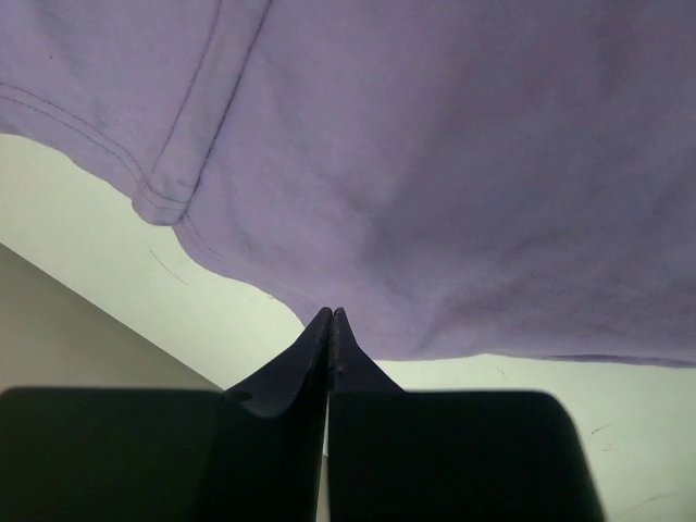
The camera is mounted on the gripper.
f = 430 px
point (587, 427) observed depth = 223 mm
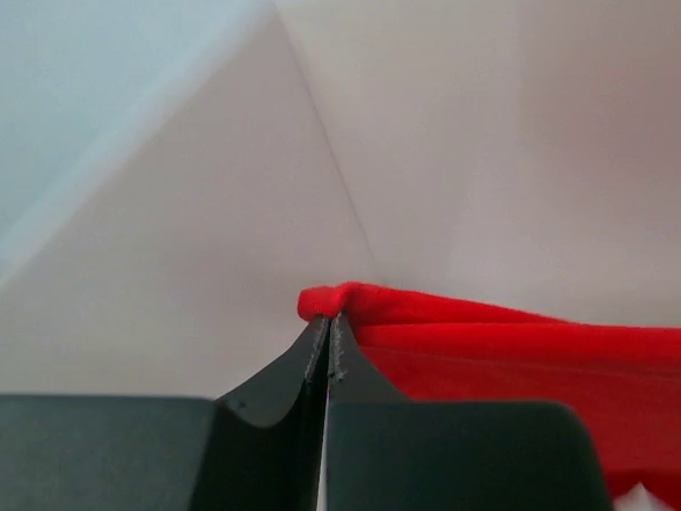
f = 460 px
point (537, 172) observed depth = 463 mm
